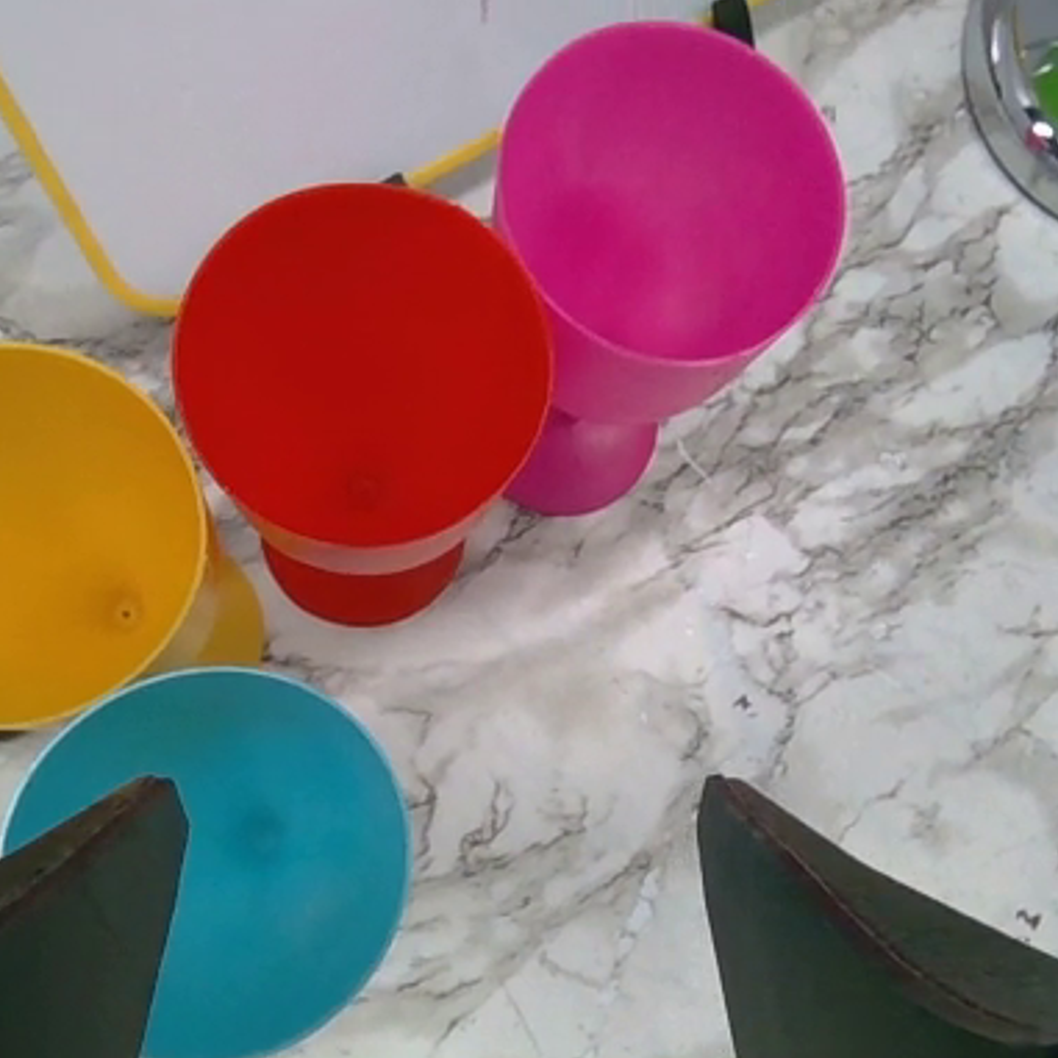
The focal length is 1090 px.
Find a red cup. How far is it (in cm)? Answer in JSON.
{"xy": [359, 342], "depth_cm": 28.8}
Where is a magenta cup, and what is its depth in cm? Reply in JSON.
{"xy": [667, 206], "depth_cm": 31.1}
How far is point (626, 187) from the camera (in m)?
0.309
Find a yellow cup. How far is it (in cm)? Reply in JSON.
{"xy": [9, 551], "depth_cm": 29.0}
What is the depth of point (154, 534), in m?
0.315
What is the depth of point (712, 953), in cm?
39.8
